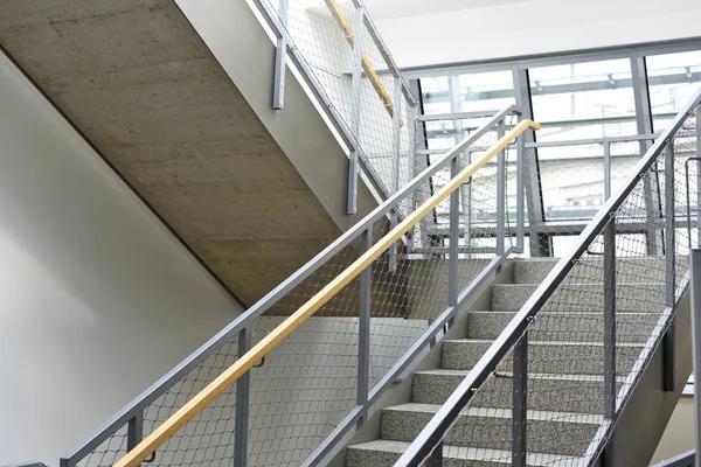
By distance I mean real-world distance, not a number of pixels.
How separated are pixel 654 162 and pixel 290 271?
277 cm

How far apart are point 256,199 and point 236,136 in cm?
62

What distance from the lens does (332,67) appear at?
560 cm

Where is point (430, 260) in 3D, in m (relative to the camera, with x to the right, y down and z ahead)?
(0.54, 0.19, 5.84)

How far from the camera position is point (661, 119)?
8602mm

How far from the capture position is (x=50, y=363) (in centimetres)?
475

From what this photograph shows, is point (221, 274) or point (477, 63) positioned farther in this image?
point (477, 63)

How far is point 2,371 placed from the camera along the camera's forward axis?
4434 millimetres

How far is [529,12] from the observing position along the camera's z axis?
851 cm

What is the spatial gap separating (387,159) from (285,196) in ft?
3.82

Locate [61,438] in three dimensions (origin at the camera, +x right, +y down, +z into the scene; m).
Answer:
(-1.60, 1.13, 4.74)

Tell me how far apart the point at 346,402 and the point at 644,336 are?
378 cm

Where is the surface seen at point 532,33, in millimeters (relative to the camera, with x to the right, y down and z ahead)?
(1800, -1986, 8508)

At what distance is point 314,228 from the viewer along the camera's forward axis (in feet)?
17.1

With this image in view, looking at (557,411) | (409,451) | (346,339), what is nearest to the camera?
(409,451)

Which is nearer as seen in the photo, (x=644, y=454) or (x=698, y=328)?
(x=698, y=328)

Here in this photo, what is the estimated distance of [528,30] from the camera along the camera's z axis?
8.52 m

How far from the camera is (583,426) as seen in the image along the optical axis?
3.38 m

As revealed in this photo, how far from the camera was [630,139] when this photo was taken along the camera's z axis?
677cm

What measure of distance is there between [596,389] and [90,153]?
322cm

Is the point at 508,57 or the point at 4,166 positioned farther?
the point at 508,57

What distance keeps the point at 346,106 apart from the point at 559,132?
3582mm

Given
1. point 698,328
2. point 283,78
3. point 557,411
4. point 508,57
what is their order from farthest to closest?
point 508,57 > point 283,78 > point 557,411 > point 698,328
